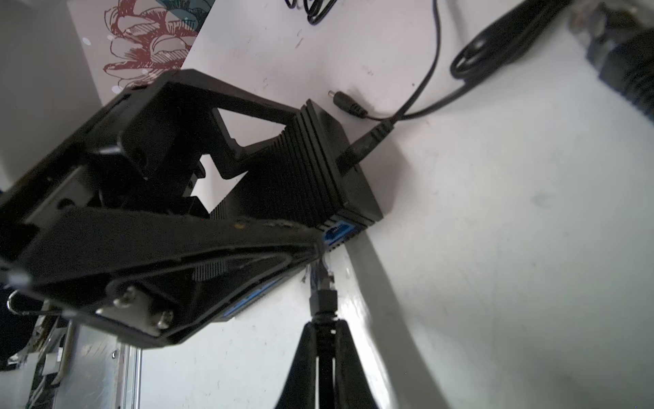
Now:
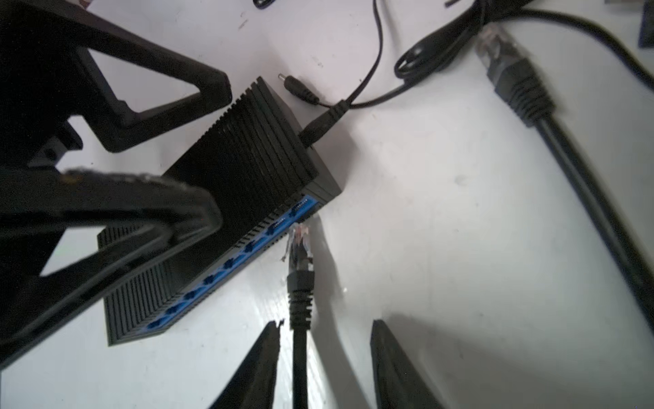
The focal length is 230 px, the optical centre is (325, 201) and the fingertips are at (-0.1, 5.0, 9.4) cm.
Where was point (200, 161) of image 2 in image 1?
[260, 181]
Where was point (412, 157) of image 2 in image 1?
[474, 171]
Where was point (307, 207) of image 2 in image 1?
[344, 231]
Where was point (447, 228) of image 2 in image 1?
[520, 258]
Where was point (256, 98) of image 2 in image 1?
[304, 122]
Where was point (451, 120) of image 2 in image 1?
[528, 122]
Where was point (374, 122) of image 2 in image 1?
[428, 131]
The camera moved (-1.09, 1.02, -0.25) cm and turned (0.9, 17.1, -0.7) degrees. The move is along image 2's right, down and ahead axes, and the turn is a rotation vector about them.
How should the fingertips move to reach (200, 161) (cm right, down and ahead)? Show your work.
Match in image 1: (260, 181)
Lens distortion: small
Without the rotation = (260, 181) rotated by (-0.9, -17.1, 0.7) degrees = (177, 181)
Shift in x = 177 - 200 = -23 px
Pixels from centre = 177 - 325 = -148 px
Depth = (focal length × move right - pixels from centre × move ahead) / shift = (230 × (-1.09) - (-148) × (-0.25)) / (-23) = (-250.7 - 37) / (-23) = -287.7 / (-23) = 12.5 cm
Right of the camera ≈ -6.8 cm
Down from the camera ≈ -2.0 cm
From the fingertips = (right, down, depth) - fingertips = (-6.8, -2.0, 12.5) - (-0.1, 5.0, 9.4) = (-6.7, -7.0, 3.1) cm
Would closing now pinch that exact spot? no
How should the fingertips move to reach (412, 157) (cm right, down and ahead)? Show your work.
Match in image 1: (474, 171)
Lens distortion: small
Without the rotation = (474, 171) rotated by (-0.9, -17.1, 0.7) degrees = (390, 179)
Shift in x = 390 - 412 = -22 px
Pixels from centre = 390 - 325 = 65 px
Depth = (focal length × move right - pixels from centre × move ahead) / shift = (230 × (-1.09) - 65 × (-0.25)) / (-22) = (-250.7 - (-16.25)) / (-22) = -234.45 / (-22) = 10.7 cm
Right of the camera ≈ 4.0 cm
Down from the camera ≈ -1.9 cm
From the fingertips = (right, down, depth) - fingertips = (4.0, -1.9, 10.7) - (-0.1, 5.0, 9.4) = (4.1, -6.9, 1.3) cm
Would closing now pinch that exact spot? no
